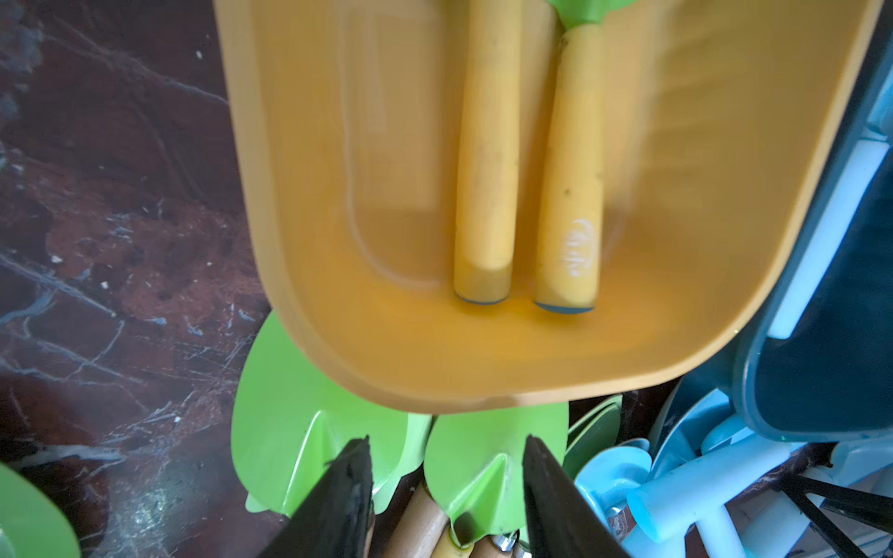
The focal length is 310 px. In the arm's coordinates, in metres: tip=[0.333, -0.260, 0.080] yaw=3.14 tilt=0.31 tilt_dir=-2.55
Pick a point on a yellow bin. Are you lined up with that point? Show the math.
Yellow bin: at (435, 367)
Spot straight below the gripper: (411, 346)
Error right in the image ≈ 0.000 m
Error up in the image ≈ 0.019 m (as if seen from straight overhead; perspective puts the point's pixel below the landing spot)
Image right, in the arm's axes = (cos(yaw), sin(yaw)) = (cos(3.14), sin(3.14)) = (-1.000, 0.002)
Image up, in the arm's axes = (-sin(yaw), cos(yaw)) = (-0.002, -1.000)
Move = error right · image right + error up · image up = 0.000 · (-1.000, 0.002) + 0.019 · (-0.002, -1.000) = (0.000, -0.019) m
New position = tip + move = (0.333, -0.260) + (0.000, -0.019) = (0.333, -0.279) m
Distance to move = √(0.000² + (-0.019)²) = 0.019 m
Lined up (within 0.02 m)? 0.019 < 0.02, so yes
